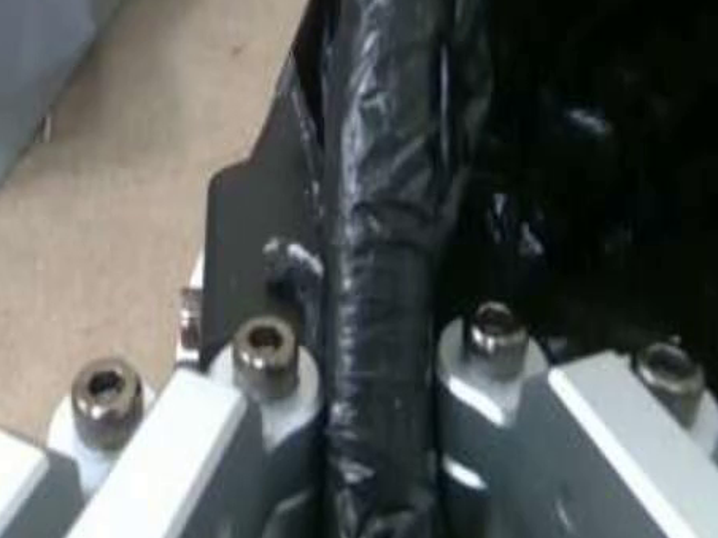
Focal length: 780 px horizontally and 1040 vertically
- what is distance of the surface at (251,24) to the camera
A) 49.8 centimetres B) 71.5 centimetres C) 34.7 centimetres D) 24.2 centimetres
- B
- I need to know: is the surface at (37,321) nearer the camera than the surface at (169,80) is?
A) Yes B) No
- A
- Could you work out the distance between the surface at (37,321) and the surface at (75,305)?
A) 4.5 centimetres B) 3.0 centimetres
- B
- Are the camera and the surface at (75,305) less than 100 centimetres apart?
A) No B) Yes
- B
- Say the depth of the surface at (231,143).
A) 129.6 centimetres B) 64.7 centimetres
- B
- How far would I have to move to get from the surface at (231,143) to the surface at (0,15) in a straight line?
A) 39.4 centimetres B) 22.1 centimetres C) 7.0 centimetres D) 12.5 centimetres
- B
- How far away does the surface at (0,15) sit from the point where this was shot?
A) 77.0 centimetres B) 126.1 centimetres C) 47.0 centimetres D) 28.7 centimetres
- C
